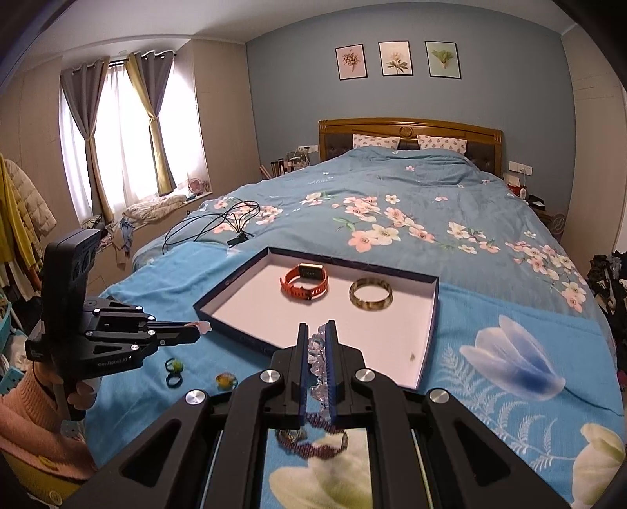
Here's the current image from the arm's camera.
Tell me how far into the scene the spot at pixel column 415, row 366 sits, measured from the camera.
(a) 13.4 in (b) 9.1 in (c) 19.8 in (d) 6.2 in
b
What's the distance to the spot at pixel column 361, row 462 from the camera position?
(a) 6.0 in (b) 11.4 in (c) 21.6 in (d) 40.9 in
a
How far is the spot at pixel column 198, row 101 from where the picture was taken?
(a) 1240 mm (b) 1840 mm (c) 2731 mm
b
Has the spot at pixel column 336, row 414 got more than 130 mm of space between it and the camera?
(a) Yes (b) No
b
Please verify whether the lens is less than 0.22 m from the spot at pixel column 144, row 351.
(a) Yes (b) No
a
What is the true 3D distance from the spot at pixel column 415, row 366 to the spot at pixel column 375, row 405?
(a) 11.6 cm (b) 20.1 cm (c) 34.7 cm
b
